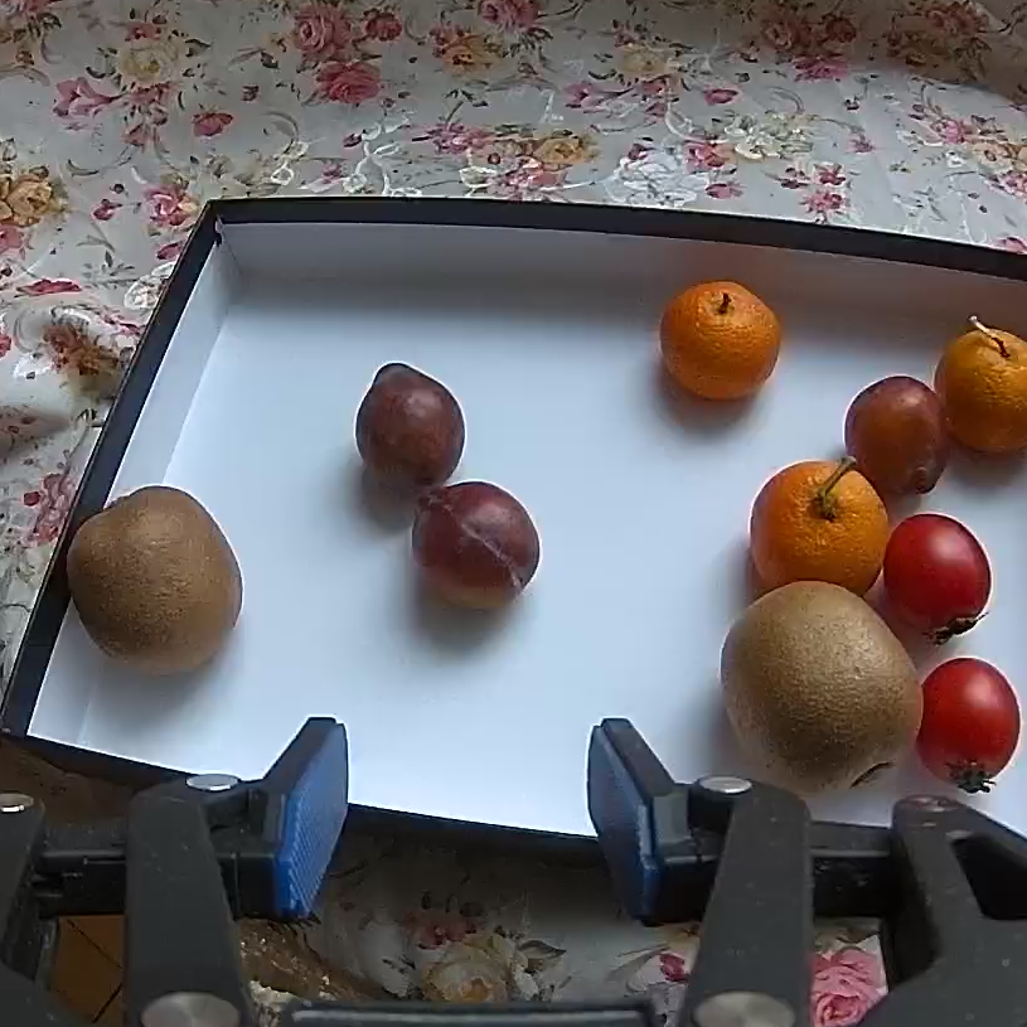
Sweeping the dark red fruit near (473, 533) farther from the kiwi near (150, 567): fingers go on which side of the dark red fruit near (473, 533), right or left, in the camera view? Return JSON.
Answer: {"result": "left"}
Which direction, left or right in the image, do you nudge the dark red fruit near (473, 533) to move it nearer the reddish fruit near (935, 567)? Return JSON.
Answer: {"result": "right"}
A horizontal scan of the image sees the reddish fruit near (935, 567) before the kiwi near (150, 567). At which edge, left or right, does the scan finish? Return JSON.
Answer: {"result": "left"}
